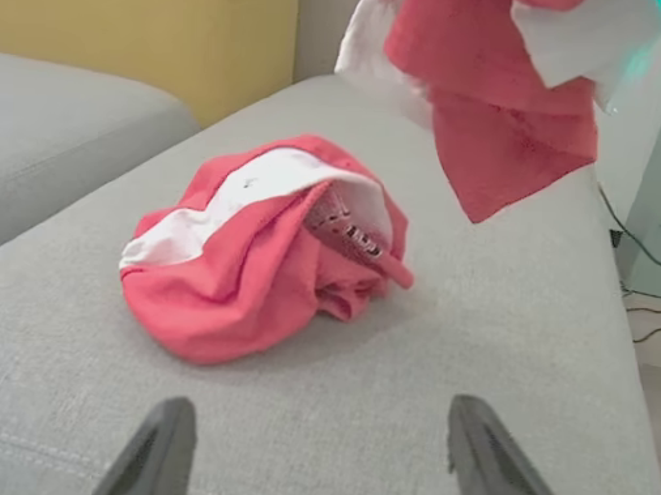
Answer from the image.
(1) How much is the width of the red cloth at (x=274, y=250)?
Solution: Roughly 120 mm
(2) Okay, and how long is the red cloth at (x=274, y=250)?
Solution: Roughly 175 mm
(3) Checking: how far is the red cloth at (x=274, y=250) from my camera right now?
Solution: Roughly 357 mm
